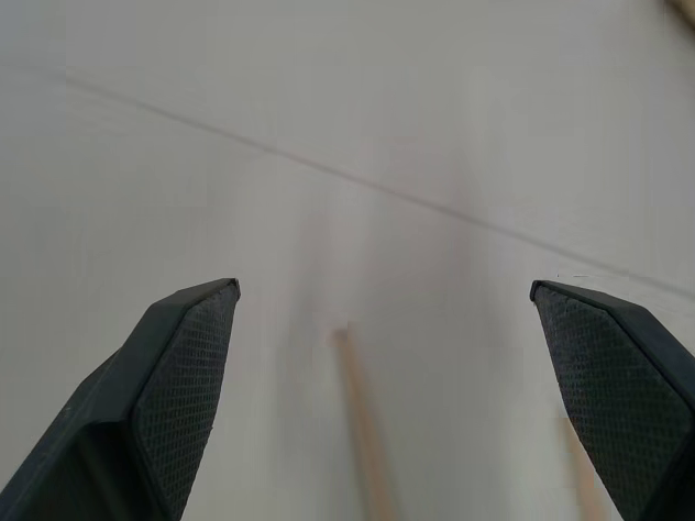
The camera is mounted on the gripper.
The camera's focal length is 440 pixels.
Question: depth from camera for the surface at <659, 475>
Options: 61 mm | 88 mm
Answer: 61 mm

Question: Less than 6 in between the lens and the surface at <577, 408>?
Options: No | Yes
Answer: Yes

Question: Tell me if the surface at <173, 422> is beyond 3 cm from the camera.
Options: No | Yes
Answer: Yes

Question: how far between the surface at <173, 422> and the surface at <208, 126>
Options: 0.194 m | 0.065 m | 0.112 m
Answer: 0.194 m

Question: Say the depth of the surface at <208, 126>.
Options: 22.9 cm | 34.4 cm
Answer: 22.9 cm

